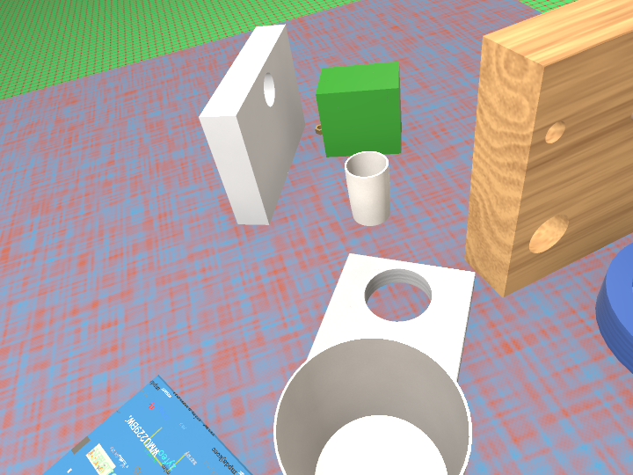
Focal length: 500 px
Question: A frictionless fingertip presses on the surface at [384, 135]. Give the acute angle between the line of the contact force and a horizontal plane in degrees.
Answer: 0°.

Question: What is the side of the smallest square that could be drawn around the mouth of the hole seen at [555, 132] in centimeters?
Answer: 1.1 centimeters.

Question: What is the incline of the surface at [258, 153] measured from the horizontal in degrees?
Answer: 90°.

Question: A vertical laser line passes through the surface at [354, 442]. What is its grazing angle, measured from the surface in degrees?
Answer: 90°.

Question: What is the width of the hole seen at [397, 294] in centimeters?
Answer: 4.1 centimeters.

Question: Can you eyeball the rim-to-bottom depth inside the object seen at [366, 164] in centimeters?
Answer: 4.3 centimeters.

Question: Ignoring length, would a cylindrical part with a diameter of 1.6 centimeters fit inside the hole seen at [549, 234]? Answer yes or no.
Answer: Yes.

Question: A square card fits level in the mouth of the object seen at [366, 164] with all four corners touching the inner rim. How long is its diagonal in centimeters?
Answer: 2.8 centimeters.

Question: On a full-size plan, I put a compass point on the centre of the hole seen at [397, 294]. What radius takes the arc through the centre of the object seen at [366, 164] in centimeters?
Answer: 9.1 centimeters.

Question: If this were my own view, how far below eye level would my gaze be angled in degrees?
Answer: 44°.

